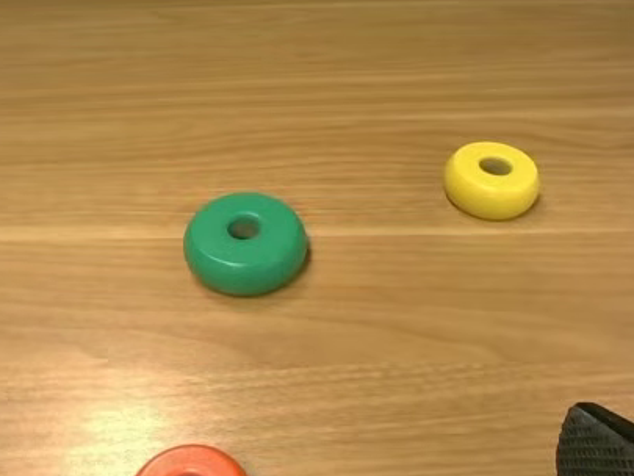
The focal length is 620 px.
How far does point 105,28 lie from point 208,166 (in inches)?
8.40

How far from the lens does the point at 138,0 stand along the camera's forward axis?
523 millimetres

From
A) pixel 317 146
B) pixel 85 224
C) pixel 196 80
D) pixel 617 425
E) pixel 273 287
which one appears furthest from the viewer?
pixel 196 80

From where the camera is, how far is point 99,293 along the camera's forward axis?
0.908 ft

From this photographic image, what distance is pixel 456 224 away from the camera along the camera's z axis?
0.32m

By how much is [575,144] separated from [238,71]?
0.23 m

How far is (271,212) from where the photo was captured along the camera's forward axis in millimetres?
293

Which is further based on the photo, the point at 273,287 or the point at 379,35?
the point at 379,35

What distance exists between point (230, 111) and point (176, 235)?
0.394 feet

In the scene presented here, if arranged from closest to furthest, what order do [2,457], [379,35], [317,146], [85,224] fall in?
1. [2,457]
2. [85,224]
3. [317,146]
4. [379,35]

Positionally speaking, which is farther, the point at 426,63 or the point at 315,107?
the point at 426,63

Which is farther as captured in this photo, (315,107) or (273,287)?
(315,107)

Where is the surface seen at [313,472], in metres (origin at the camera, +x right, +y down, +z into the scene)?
(-0.001, 0.084, 0.220)

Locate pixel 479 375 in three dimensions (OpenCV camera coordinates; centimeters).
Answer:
(6.6, 5.6, 25.5)

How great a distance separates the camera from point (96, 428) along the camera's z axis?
22.7 centimetres

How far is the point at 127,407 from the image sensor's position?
0.23 meters

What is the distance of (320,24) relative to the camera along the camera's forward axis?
494 mm

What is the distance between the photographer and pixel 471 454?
0.23 metres

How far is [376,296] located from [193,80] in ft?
0.74

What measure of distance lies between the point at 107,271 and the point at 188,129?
0.13m

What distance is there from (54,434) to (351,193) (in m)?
0.19

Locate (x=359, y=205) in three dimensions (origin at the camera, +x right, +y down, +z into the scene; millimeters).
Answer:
(22, -17, 331)

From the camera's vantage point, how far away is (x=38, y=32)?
0.47 metres
